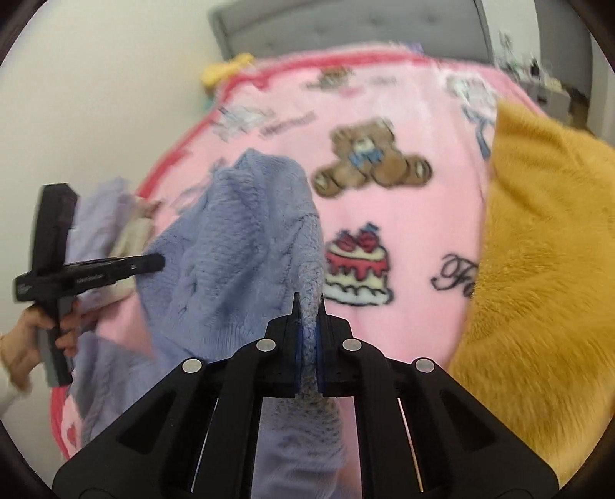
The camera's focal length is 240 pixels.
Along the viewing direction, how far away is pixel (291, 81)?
71.0 centimetres.
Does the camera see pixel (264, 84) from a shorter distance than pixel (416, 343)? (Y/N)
N.
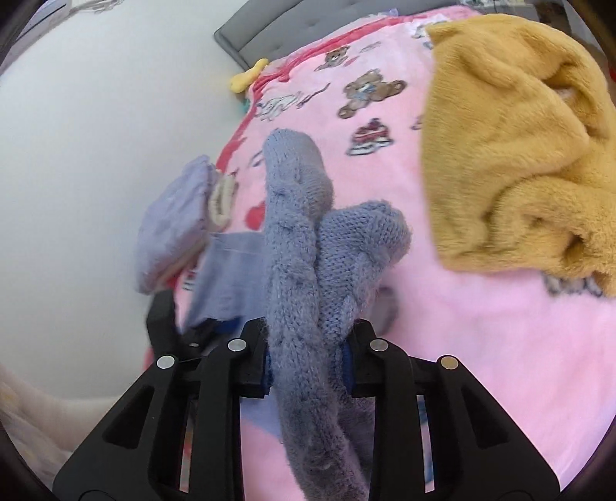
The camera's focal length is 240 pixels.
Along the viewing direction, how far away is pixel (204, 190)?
57.7 centimetres.
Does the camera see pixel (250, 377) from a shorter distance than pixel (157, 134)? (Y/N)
Y.
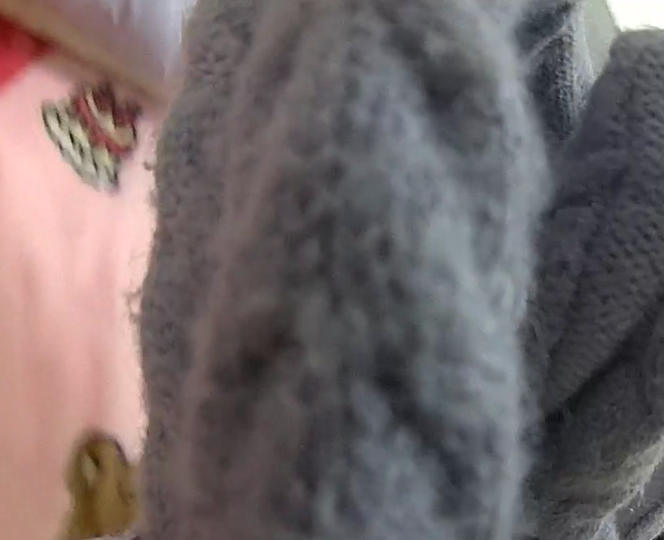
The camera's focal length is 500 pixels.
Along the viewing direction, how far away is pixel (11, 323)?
29.9 centimetres.
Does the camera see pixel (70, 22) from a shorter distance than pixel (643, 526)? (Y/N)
N.
